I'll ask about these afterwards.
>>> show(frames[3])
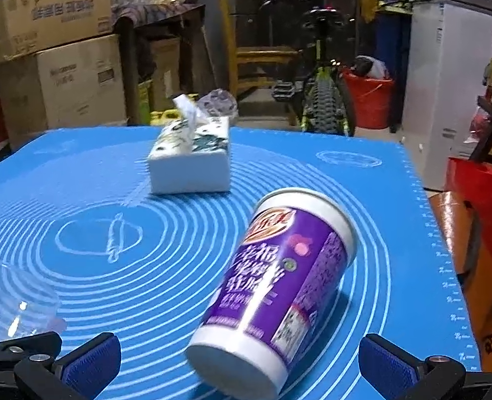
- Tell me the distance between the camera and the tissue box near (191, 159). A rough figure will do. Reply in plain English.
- From where the picture was taken, the tissue box near (191, 159) is about 0.4m away.
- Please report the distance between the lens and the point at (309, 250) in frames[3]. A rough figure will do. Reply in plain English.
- The camera is separated from the point at (309, 250) in frames[3] by 0.2m.
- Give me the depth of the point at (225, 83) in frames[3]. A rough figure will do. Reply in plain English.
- In camera coordinates, the point at (225, 83) in frames[3] has a depth of 2.2m.
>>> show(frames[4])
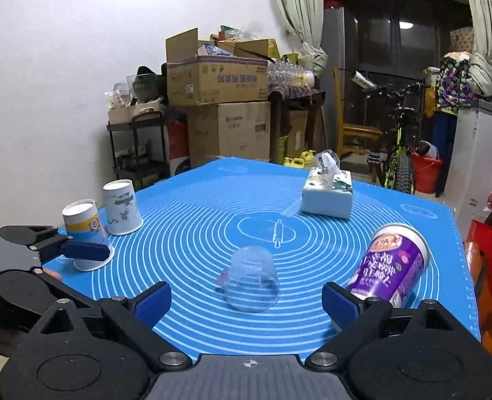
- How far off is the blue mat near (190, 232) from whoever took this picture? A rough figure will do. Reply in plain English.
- Looking through the camera, the blue mat near (190, 232) is about 0.4m away.
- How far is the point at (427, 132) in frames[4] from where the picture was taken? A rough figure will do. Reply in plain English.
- As far as I can tell, the point at (427, 132) in frames[4] is 2.0m from the camera.
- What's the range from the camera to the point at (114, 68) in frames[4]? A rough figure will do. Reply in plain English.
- The distance from the camera to the point at (114, 68) in frames[4] is 1.2m.
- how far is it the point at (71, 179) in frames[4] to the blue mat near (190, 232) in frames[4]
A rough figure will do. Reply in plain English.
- The distance of the point at (71, 179) in frames[4] from the blue mat near (190, 232) in frames[4] is about 1.2m.
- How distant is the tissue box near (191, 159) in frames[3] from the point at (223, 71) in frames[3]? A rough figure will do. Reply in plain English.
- The point at (223, 71) in frames[3] and the tissue box near (191, 159) in frames[3] are 2.0m apart.
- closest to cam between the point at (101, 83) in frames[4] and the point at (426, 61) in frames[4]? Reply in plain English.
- Out of the point at (101, 83) in frames[4] and the point at (426, 61) in frames[4], closest to the camera is the point at (101, 83) in frames[4].
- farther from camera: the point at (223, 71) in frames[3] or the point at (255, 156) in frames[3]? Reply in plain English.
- When the point at (223, 71) in frames[3] and the point at (255, 156) in frames[3] are compared by camera distance, the farther is the point at (223, 71) in frames[3].
